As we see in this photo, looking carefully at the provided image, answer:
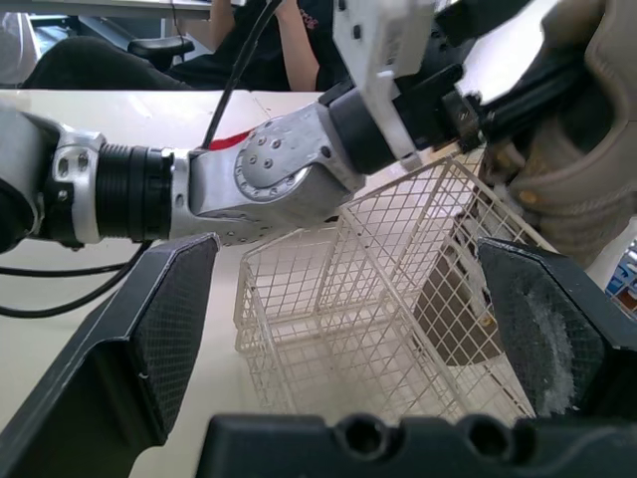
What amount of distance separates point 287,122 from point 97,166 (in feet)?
0.33

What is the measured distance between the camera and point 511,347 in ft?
0.28

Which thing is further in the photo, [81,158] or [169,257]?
[81,158]

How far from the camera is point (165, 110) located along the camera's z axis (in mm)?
559

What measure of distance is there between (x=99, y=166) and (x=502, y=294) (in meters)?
0.20

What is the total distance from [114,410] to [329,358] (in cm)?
27.6

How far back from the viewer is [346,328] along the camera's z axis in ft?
1.14

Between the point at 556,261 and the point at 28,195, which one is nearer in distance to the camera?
the point at 556,261

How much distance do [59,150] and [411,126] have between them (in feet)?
0.56

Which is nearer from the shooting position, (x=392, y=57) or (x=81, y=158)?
(x=392, y=57)

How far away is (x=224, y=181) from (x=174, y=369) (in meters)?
0.14

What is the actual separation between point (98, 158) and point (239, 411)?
0.620ft

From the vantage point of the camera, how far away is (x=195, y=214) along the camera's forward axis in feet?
0.68

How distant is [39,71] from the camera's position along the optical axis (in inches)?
30.70

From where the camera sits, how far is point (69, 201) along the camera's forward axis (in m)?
0.19

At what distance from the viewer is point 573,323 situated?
0.07 meters

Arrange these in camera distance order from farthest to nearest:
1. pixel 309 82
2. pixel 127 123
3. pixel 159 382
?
pixel 309 82
pixel 127 123
pixel 159 382

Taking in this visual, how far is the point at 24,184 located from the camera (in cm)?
17.8

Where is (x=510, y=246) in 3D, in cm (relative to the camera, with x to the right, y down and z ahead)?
(4.4, 0.2, 8.8)

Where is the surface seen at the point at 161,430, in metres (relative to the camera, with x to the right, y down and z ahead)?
(-0.028, 0.034, 0.068)

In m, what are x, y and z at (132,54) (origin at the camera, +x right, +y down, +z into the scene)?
(-0.435, -0.433, 0.906)

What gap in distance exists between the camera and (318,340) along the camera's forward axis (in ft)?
1.09

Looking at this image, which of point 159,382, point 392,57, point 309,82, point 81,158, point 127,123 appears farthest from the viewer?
point 309,82
